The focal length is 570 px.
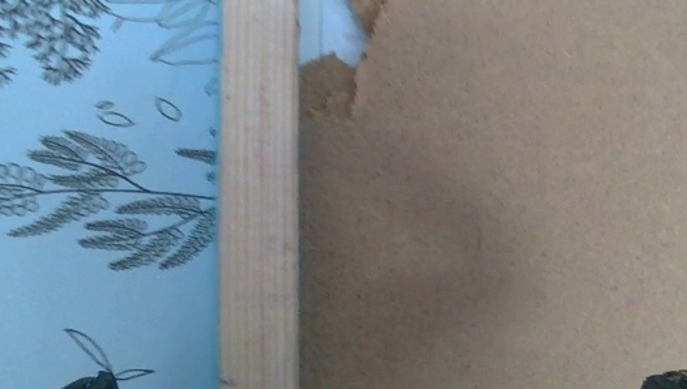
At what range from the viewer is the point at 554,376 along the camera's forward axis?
0.131 metres

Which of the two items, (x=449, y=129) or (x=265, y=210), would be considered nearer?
(x=265, y=210)

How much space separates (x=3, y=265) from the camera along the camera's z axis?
10.8cm

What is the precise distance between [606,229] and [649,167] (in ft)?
0.068

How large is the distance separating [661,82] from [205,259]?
122 mm

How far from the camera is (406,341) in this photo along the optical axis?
12.3cm

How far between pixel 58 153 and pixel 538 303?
0.357ft

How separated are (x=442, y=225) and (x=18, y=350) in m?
0.088

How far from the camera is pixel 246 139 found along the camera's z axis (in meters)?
0.104

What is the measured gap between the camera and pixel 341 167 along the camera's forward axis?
123mm

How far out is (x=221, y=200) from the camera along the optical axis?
0.342ft

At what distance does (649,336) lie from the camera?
5.44 inches

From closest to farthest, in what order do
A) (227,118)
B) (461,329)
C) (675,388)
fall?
(675,388)
(227,118)
(461,329)

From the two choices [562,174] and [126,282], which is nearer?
[126,282]

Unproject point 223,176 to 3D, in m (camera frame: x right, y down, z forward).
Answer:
(-0.022, -0.003, 0.104)

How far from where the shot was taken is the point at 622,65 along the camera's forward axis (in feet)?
0.463

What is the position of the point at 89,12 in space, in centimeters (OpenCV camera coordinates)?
(-5.0, -3.6, 11.4)

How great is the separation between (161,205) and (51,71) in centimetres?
3.3

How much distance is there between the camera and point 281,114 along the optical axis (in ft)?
0.348

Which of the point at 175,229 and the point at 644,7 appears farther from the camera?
the point at 644,7

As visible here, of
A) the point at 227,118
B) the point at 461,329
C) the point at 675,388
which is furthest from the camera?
the point at 461,329

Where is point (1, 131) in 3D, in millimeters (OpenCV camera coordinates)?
(-65, -12, 109)

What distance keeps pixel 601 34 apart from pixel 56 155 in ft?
0.421
